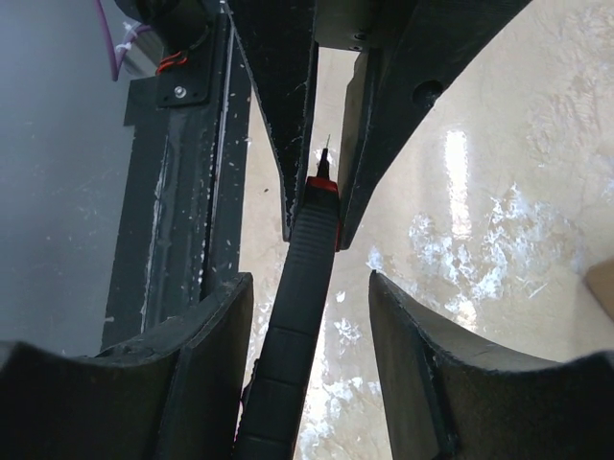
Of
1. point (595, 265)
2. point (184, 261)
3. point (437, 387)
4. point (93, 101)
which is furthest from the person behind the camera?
point (93, 101)

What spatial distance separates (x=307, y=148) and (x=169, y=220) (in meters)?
0.343

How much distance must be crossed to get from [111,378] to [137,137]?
47.9 centimetres

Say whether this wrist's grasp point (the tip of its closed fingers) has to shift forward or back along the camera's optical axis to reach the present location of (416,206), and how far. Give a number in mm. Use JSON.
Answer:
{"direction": "forward", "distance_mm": 211}

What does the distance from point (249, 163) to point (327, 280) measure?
0.312 meters

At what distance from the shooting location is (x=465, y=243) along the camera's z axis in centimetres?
34.1

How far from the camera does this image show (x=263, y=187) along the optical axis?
0.407 metres

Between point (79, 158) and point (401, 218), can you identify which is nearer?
point (401, 218)

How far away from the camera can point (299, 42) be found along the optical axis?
8.8cm

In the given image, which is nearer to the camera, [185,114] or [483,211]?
[483,211]

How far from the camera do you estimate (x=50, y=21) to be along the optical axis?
0.553 m

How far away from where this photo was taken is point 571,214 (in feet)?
1.068

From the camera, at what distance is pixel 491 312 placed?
0.323 metres

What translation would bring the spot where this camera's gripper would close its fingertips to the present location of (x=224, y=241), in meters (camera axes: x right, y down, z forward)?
(-0.095, -0.012, 0.258)

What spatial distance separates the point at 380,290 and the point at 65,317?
0.431 m

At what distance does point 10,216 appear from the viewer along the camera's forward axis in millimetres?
479

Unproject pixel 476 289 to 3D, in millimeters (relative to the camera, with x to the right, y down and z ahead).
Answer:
(142, 47, 330)

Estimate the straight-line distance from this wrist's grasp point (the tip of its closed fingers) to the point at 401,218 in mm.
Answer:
231

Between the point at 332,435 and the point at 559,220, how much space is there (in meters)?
0.275

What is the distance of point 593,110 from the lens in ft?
1.120

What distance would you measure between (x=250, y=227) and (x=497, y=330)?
253mm

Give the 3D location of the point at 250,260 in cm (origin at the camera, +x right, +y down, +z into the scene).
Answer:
(-6.6, 2.5, 39.1)

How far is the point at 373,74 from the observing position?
105 mm

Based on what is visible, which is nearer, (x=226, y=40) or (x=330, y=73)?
(x=330, y=73)

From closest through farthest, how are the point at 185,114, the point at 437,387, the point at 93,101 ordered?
the point at 437,387, the point at 185,114, the point at 93,101

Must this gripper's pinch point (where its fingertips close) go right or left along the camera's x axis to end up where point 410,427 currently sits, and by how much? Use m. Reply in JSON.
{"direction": "right", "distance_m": 0.023}

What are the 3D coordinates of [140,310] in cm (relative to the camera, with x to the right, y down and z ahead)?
(-18.6, 7.9, 40.1)
